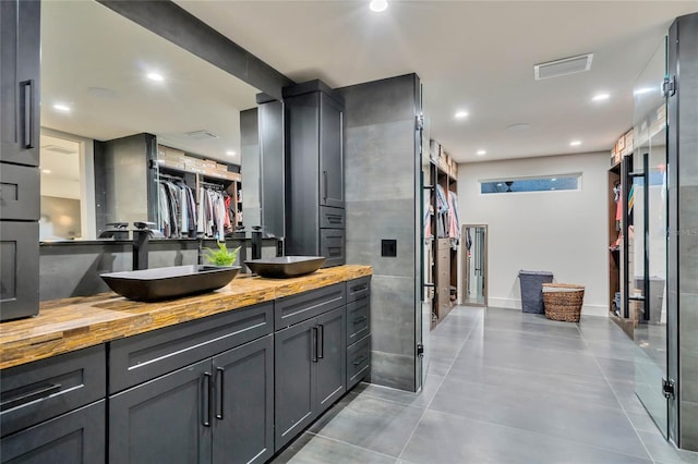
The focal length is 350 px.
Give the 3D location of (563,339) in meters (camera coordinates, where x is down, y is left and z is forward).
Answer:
(1.30, -2.59, 4.19)

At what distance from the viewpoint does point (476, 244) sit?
6.33m

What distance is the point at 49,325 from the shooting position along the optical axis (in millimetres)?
1068

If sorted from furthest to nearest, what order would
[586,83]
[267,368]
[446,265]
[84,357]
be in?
[446,265] → [586,83] → [267,368] → [84,357]

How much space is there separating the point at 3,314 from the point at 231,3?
1759 millimetres

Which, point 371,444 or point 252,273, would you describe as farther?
point 252,273

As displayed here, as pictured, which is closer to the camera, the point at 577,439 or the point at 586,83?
the point at 577,439

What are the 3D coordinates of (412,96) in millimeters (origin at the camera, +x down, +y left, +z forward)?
(-1082, -509, 2762)

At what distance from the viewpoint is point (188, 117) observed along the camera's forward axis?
2.18 meters

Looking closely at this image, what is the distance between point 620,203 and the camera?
16.2 ft

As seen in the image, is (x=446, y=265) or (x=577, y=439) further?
(x=446, y=265)

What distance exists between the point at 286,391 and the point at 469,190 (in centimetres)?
530

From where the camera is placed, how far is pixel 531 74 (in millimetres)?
2773

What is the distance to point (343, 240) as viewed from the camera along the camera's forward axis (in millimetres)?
3025

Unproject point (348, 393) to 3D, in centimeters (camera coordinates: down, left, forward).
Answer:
(129, 0, 276)

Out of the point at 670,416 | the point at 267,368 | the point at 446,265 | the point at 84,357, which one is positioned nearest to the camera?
the point at 84,357

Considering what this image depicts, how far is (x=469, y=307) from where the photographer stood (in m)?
5.95

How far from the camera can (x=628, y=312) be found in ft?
14.6

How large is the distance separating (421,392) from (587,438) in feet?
3.60

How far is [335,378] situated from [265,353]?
0.83 metres

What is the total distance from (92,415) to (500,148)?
5.44 m

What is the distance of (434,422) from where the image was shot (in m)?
2.35

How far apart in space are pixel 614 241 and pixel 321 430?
5376 mm
